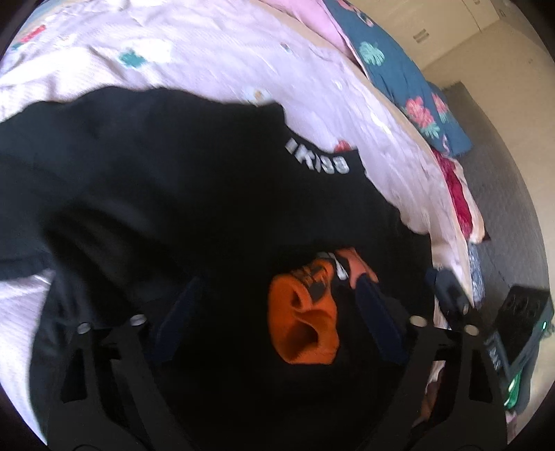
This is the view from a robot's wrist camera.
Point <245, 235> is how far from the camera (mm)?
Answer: 152mm.
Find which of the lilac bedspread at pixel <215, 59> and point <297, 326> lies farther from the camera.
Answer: The lilac bedspread at pixel <215, 59>.
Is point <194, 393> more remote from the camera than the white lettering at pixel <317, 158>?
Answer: No.
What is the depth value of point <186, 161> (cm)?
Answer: 14.2cm.
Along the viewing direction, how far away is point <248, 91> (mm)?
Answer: 219mm.
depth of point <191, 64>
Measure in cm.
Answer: 18.4cm.
